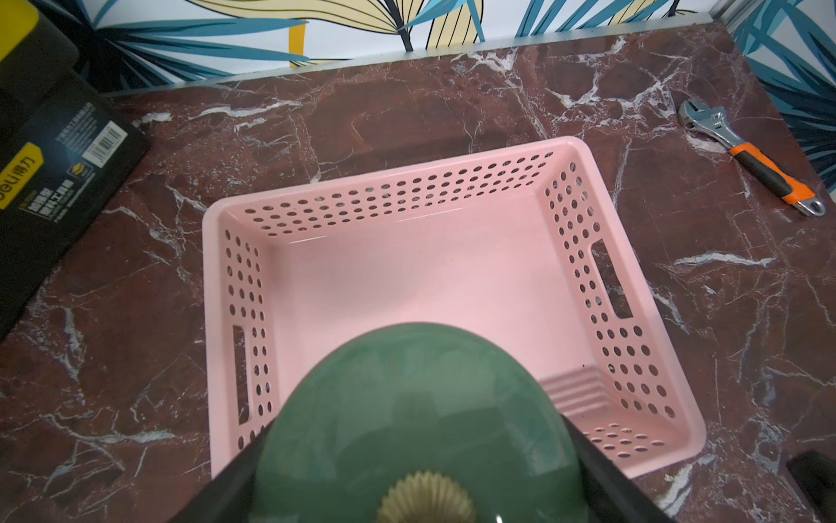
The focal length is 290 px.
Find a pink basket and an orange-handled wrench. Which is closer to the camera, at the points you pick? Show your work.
Pink basket: at (463, 242), depth ≈ 32.6 cm
Orange-handled wrench: at (703, 118), depth ≈ 38.5 cm
Compare the depths: 32.6 < 38.5
Closer to the camera: pink basket
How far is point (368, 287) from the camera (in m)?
0.31
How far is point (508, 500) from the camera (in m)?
0.07
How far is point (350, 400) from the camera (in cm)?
6.7
